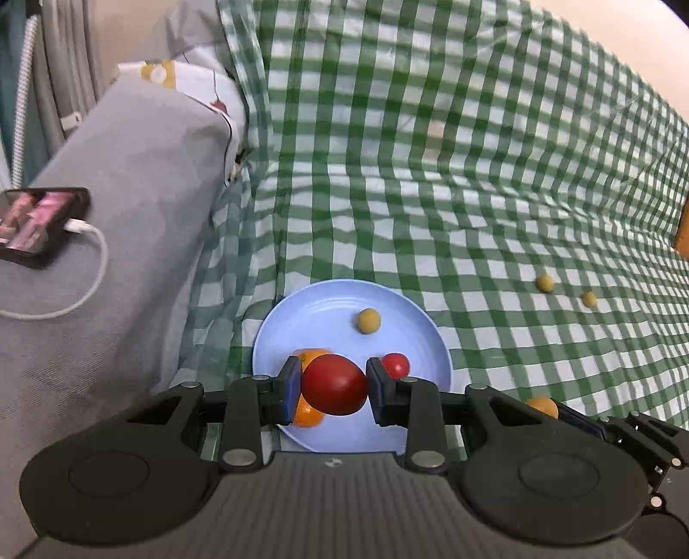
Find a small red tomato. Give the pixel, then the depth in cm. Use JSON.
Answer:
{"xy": [396, 366], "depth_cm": 29.3}

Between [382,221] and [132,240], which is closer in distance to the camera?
[132,240]

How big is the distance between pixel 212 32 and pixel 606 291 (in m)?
0.828

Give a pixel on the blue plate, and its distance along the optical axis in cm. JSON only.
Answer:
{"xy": [414, 310], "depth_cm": 34.1}

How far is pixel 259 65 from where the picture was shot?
15.75 inches

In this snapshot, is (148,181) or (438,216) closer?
(148,181)

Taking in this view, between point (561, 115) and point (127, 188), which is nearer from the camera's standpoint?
point (127, 188)

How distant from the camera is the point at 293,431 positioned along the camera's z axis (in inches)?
9.85

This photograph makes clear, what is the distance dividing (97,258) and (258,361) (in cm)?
16.4

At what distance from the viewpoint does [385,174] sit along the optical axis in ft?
1.765

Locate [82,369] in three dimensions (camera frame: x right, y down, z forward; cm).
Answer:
(-16.3, 5.3, 15.4)

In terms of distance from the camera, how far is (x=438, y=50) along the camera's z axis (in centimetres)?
42.2

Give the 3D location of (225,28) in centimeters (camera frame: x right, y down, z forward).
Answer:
(-17.3, -40.6, 35.8)

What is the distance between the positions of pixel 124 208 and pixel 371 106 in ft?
1.447

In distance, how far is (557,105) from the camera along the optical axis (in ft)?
1.538

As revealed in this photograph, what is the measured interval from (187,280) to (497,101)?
1.991 feet

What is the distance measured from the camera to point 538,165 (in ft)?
1.834

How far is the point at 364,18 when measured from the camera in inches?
15.43

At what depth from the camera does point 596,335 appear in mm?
377
